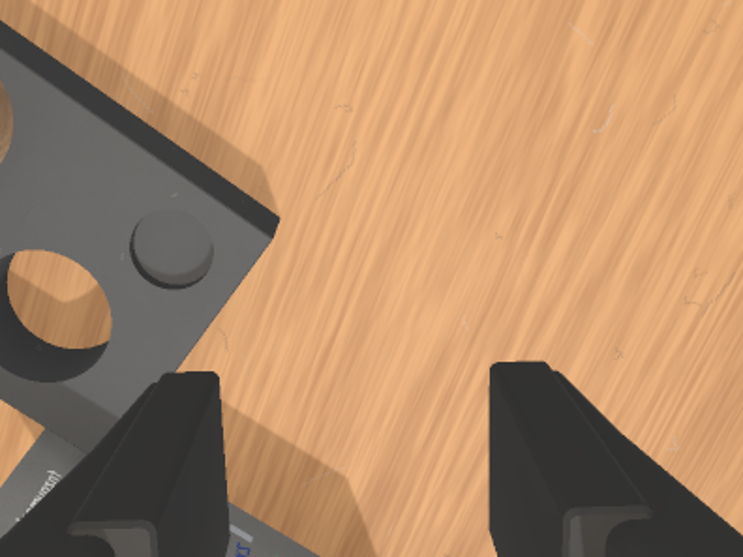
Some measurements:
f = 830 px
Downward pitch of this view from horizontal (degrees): 73°
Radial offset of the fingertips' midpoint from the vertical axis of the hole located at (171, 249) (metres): 0.06 m
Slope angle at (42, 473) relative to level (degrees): 90°
